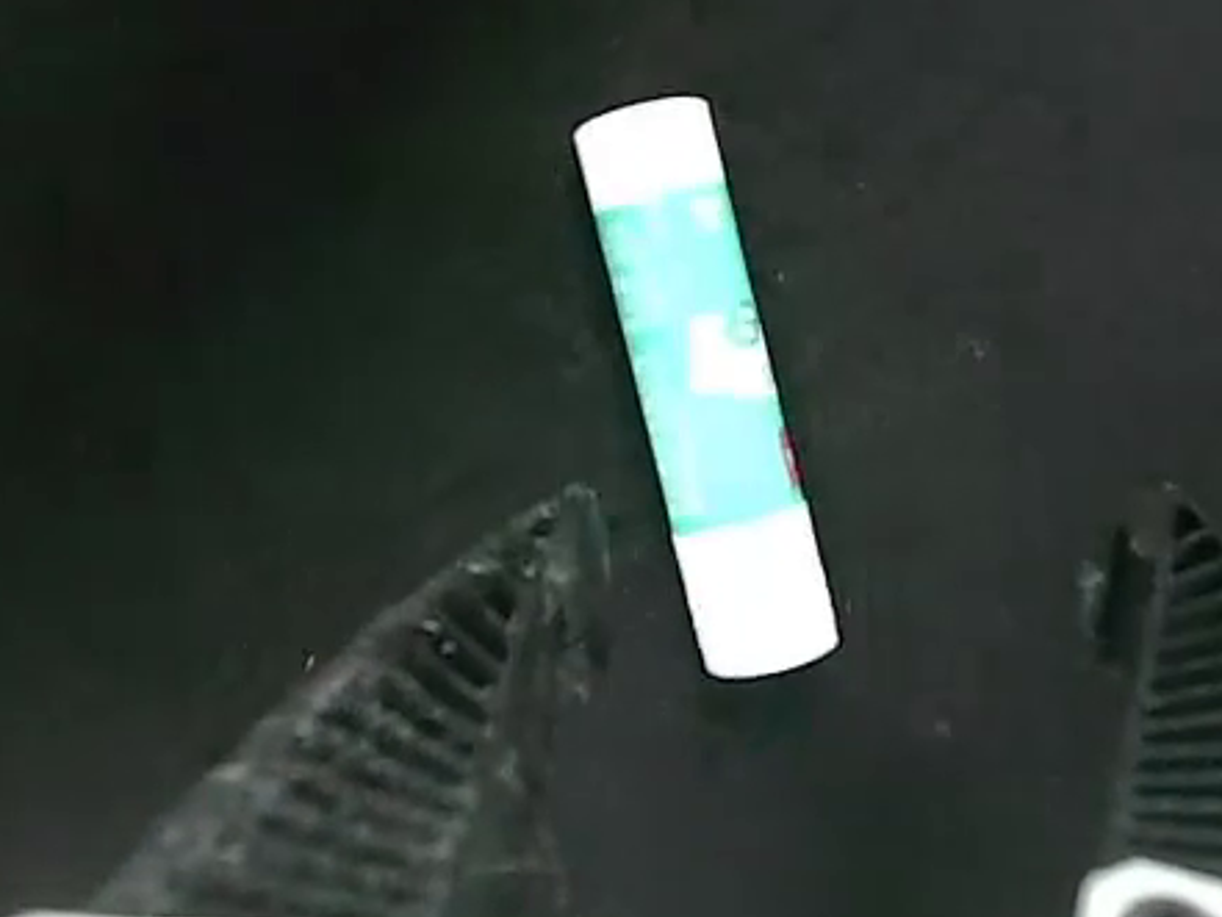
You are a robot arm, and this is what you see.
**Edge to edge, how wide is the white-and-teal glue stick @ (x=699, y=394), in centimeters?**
2.1cm

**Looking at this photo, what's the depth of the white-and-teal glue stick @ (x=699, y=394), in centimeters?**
About 18.5cm from the camera.

